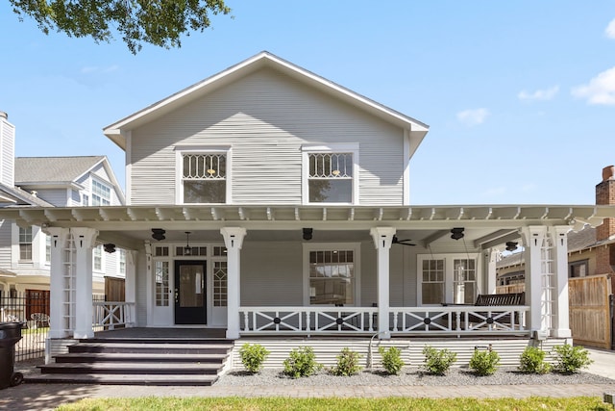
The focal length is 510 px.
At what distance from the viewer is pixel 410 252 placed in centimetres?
1477

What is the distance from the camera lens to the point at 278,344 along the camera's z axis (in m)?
10.9

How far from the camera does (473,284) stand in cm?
1520

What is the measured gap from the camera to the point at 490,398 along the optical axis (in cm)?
820

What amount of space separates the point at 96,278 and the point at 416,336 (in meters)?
18.8

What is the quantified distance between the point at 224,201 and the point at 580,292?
36.2 ft

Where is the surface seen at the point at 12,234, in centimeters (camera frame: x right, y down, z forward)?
(-1254, 122, 2173)

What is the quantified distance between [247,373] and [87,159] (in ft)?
61.8

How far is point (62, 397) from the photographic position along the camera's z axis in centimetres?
871

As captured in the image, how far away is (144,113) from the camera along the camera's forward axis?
13.3 metres

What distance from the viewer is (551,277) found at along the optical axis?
11492 mm

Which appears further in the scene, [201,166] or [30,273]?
[30,273]

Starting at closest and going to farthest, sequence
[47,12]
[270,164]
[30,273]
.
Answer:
1. [47,12]
2. [270,164]
3. [30,273]

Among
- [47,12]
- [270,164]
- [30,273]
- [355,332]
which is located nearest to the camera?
[47,12]

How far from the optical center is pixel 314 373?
10.2 meters

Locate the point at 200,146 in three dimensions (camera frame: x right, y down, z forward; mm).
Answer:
(-2850, -1559, 13617)

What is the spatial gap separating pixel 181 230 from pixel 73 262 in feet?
8.17

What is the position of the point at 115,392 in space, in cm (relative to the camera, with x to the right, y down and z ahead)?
(-338, 329, 904)

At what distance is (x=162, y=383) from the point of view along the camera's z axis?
9.59 metres

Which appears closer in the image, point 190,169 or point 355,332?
point 355,332

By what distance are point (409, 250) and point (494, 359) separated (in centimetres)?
508

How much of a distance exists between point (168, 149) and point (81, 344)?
5.32 meters
